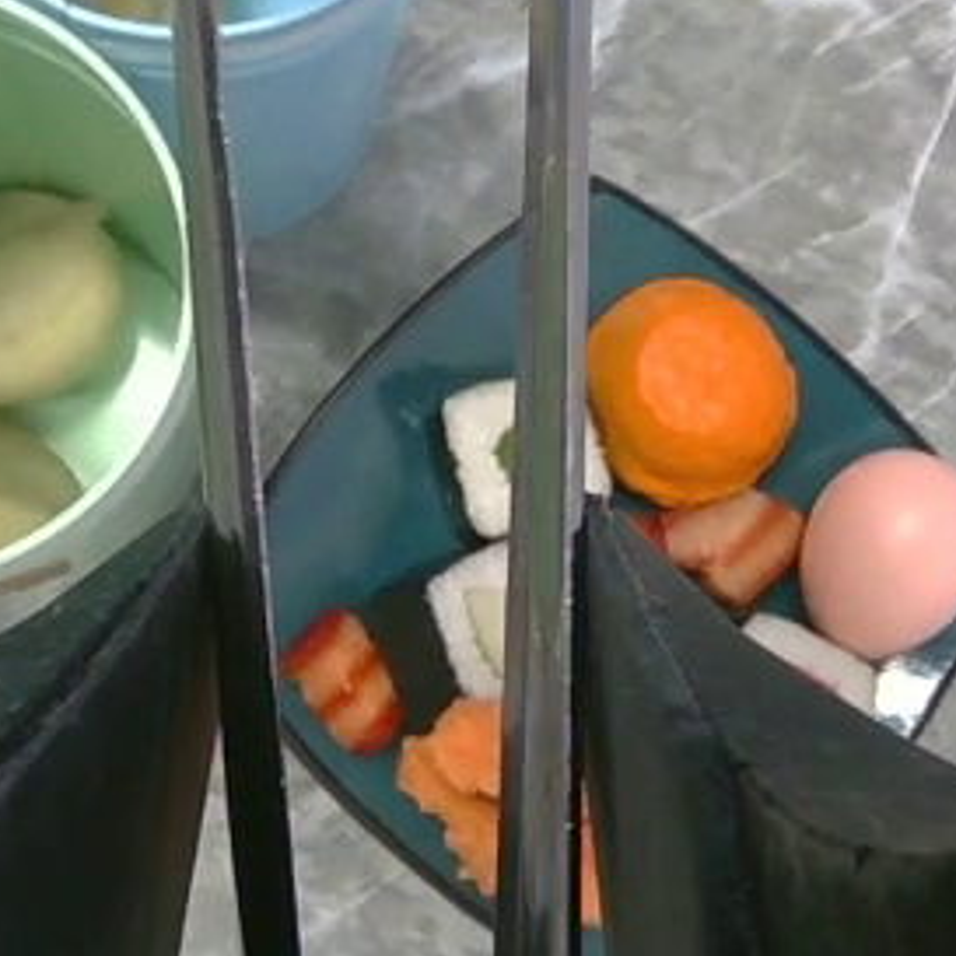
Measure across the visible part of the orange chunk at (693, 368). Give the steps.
Actual size ≈ 6.4 cm
Opposite edges: (693, 278), (693, 509)
Size in pixels = 509 − 278 = 231 px
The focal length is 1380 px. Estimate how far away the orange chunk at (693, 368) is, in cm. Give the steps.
Depth = focal length × actual size / size in pixels = 1380 × 6.4 / 231 = 38.2 cm
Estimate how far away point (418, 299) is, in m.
0.39
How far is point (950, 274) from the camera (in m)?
0.43
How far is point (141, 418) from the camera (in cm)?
35.2
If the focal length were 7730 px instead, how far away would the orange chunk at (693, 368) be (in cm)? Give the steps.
Depth = focal length × actual size / size in pixels = 7730 × 6.4 / 231 = 214.2 cm
